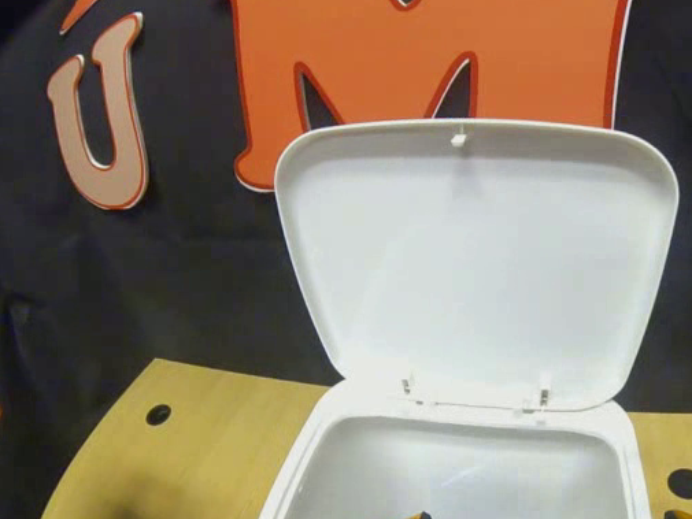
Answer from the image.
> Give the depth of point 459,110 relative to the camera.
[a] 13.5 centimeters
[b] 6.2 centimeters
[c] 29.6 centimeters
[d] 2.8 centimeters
[c]
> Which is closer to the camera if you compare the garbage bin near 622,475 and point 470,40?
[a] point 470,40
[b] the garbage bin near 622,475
[b]
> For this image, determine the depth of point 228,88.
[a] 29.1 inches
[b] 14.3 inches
[b]
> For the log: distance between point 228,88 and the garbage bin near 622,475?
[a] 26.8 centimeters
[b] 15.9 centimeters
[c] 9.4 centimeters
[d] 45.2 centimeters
[d]
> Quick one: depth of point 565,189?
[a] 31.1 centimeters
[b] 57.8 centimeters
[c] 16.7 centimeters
[c]
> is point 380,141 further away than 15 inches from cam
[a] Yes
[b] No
[b]
